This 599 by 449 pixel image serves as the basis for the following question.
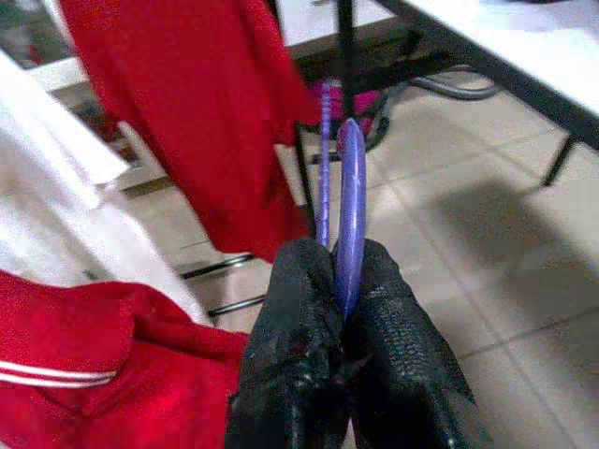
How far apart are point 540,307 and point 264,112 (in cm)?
76.8

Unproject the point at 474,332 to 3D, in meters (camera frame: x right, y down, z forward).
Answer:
(0.394, 0.251, 0.850)

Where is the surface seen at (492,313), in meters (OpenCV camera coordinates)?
(0.443, 0.213, 0.869)

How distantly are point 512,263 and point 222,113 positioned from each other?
787mm

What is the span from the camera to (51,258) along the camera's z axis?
25.64 inches

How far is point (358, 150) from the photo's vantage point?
0.265ft

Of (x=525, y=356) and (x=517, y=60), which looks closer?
(x=517, y=60)

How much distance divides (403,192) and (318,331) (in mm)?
1136

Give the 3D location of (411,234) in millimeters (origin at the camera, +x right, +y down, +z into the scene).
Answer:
(305, 35, 1042)

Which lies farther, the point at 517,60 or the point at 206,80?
the point at 206,80

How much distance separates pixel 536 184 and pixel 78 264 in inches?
45.66

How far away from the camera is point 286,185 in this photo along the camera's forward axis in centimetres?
64.9

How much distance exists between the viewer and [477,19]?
30.5cm

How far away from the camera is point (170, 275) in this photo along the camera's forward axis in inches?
29.01

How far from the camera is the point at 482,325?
2.808 feet

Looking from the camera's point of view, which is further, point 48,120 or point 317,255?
point 48,120

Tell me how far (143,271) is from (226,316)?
0.29 m

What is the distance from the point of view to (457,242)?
997mm

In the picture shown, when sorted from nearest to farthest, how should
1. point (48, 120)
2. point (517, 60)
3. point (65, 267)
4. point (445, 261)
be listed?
1. point (517, 60)
2. point (48, 120)
3. point (65, 267)
4. point (445, 261)

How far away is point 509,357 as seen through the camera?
81.0 cm

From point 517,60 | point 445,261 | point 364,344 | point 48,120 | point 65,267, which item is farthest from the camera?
point 445,261

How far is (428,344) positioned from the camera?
0.06 meters

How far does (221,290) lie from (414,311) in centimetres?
97.8
